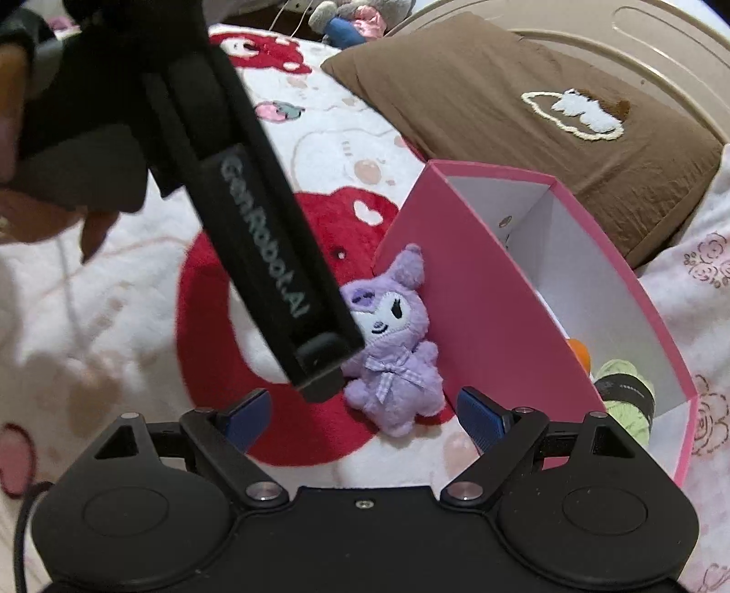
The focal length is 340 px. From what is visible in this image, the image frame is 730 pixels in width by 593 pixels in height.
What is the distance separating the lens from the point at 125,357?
0.524 feet

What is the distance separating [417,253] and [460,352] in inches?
2.82

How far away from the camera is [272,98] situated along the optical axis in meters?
0.405

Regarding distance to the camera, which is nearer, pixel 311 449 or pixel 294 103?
pixel 311 449

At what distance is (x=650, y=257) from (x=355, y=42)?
1048mm

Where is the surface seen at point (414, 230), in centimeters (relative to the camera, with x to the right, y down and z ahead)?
(3.5, -5.9, 22.4)

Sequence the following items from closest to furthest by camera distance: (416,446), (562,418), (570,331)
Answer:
(562,418)
(416,446)
(570,331)

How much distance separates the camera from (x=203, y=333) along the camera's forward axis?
7.55 inches

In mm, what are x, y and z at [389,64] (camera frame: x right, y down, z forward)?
(46, -433, 464)

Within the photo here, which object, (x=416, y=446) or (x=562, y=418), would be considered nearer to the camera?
(x=562, y=418)

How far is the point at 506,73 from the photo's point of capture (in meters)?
0.388

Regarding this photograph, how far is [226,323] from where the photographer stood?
20.3 cm

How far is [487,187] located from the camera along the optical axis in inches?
10.22

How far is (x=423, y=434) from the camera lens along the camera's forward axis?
0.715 feet

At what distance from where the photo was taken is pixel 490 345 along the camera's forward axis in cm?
19.3

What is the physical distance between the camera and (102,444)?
63 millimetres

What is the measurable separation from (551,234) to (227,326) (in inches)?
12.99

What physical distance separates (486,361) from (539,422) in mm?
121

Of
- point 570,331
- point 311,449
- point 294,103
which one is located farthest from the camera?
point 294,103

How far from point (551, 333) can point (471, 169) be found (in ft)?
0.455

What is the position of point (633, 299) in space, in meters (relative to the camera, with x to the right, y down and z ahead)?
(0.269, -0.017, 0.259)

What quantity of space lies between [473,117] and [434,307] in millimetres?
327

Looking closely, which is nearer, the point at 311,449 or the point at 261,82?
the point at 311,449
